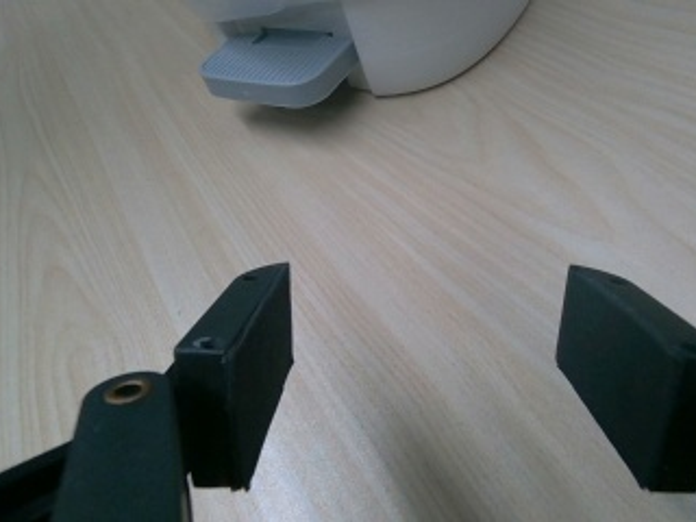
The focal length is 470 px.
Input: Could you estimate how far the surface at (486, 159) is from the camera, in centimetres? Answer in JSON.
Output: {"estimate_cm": 17.6}
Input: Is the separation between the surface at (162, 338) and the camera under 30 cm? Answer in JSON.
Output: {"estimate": true}
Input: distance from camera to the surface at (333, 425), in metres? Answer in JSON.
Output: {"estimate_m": 0.134}
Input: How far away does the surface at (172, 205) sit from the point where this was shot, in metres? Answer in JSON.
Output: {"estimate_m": 0.211}
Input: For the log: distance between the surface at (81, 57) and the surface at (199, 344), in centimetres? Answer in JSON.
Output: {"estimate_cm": 33.8}
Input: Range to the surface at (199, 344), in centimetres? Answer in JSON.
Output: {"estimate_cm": 7.1}
